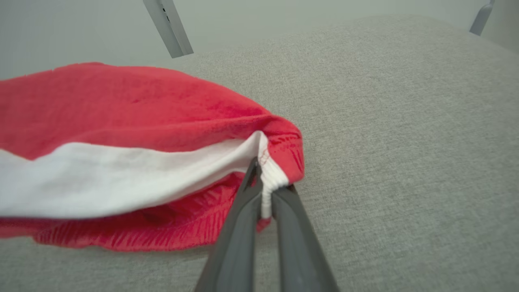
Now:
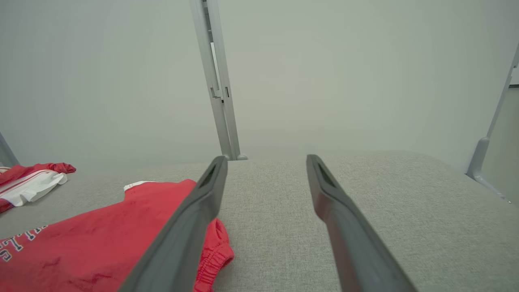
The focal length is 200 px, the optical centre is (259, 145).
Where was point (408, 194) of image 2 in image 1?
[399, 55]
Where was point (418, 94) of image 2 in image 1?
out of view
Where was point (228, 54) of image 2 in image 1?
out of view
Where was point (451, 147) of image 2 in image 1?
[447, 19]
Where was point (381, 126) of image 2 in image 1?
out of view
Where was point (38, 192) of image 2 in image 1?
out of view
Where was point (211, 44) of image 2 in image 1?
out of view
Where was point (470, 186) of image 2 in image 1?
[480, 41]
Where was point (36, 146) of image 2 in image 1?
out of view
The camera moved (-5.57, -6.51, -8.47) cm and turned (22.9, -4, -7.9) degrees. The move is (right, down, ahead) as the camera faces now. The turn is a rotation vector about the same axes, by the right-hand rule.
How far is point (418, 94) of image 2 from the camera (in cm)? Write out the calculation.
In image 1: out of view, so can't triangulate
Depth ≈ 66.8 cm
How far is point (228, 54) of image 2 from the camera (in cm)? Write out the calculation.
In image 1: out of view, so can't triangulate
Depth ≈ 64.7 cm
